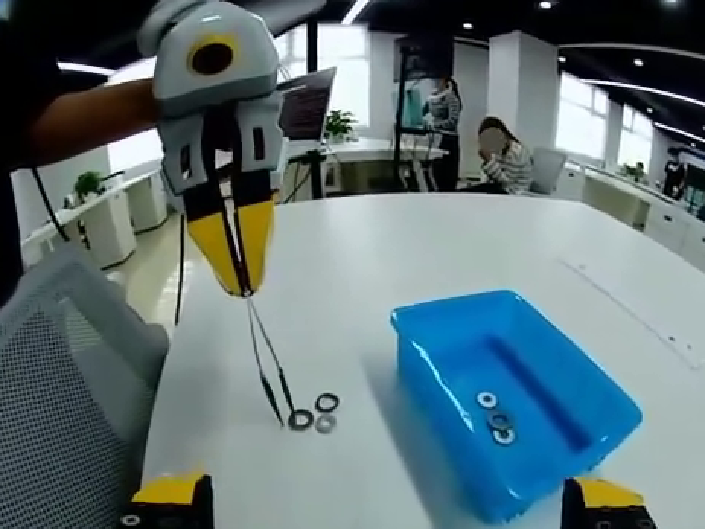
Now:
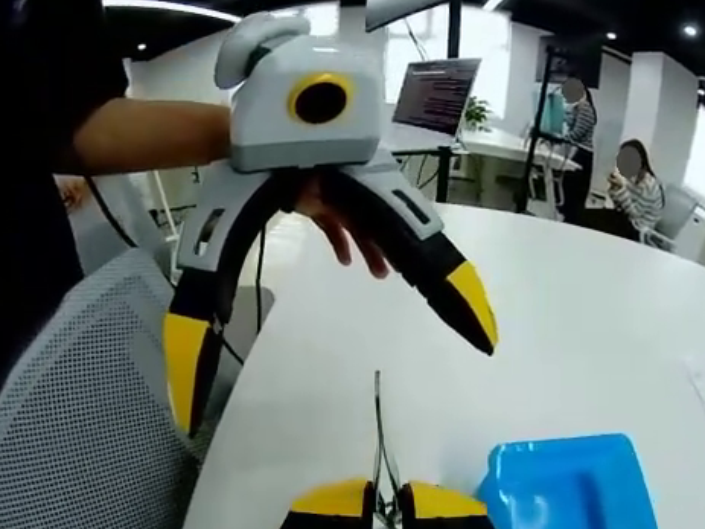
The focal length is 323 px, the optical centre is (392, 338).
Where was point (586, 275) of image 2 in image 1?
[457, 221]
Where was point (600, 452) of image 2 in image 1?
[494, 308]
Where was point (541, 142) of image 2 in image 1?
[405, 137]
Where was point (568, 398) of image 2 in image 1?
hidden
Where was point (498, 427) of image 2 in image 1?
hidden
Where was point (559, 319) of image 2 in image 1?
[437, 251]
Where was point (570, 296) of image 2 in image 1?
[444, 236]
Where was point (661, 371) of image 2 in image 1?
[544, 268]
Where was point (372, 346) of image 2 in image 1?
[278, 299]
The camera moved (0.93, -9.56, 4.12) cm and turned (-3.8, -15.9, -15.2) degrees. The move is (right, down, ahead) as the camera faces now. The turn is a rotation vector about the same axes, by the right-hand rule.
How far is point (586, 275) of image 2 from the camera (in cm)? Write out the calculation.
Match in image 1: (457, 221)
Lens distortion: too large to triangulate
Depth ≈ 47.9 cm
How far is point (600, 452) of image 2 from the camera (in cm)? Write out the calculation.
Match in image 1: (494, 308)
Lens distortion: too large to triangulate
Depth ≈ 20.0 cm
